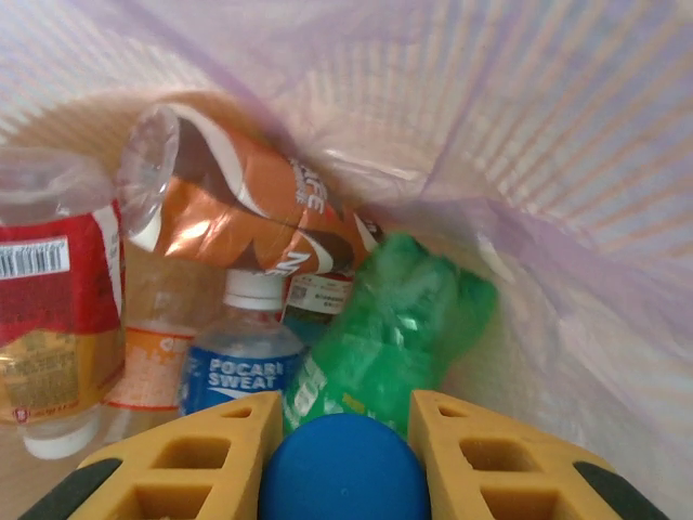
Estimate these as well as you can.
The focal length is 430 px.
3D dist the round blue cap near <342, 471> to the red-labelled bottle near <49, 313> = 5.1 inches
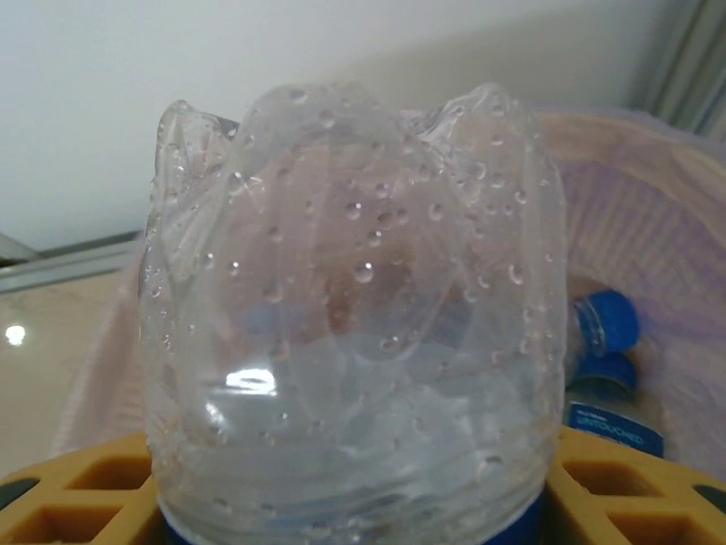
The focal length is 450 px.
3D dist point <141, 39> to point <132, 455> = 17.9 inches
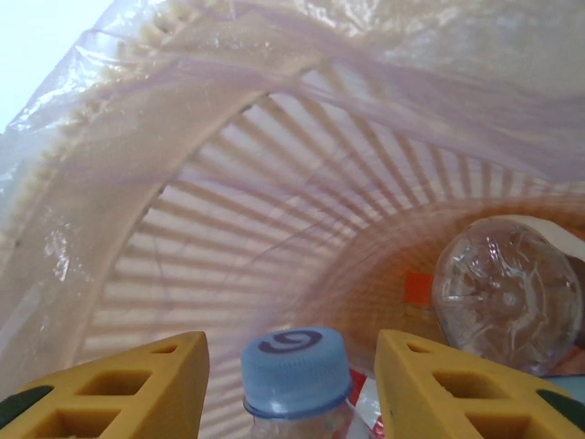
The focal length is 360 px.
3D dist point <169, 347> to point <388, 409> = 2.1 inches
